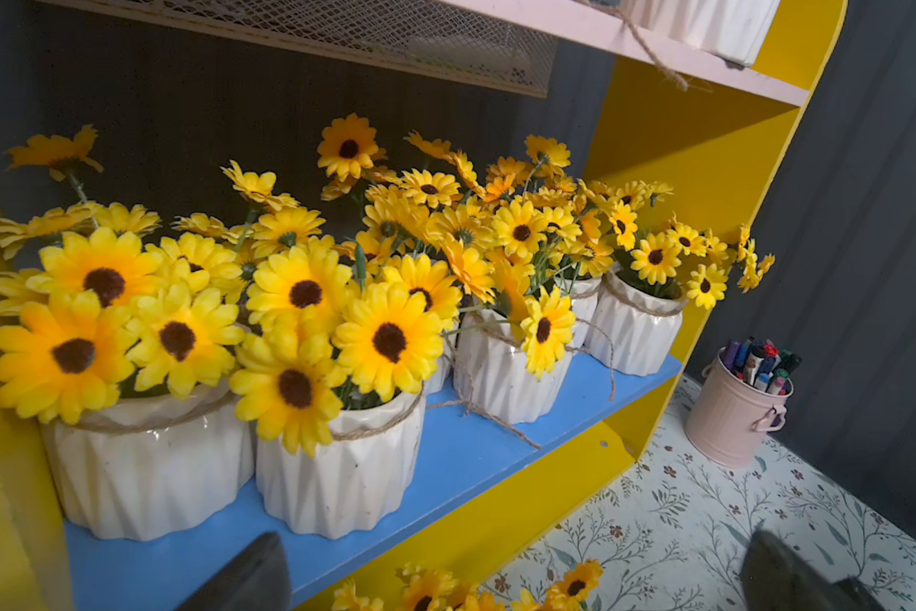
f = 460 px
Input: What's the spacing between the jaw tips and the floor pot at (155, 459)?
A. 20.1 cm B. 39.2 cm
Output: A.
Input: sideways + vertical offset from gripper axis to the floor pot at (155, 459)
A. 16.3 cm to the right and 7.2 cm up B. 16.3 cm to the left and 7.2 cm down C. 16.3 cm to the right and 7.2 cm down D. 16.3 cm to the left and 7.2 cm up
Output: B.
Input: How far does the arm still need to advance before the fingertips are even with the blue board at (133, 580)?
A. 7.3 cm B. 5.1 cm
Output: A.
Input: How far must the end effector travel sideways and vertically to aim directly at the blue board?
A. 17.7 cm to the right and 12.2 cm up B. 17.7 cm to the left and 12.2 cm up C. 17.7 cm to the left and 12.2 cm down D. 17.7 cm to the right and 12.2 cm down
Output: C.
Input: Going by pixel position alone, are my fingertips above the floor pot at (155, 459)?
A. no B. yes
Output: A.
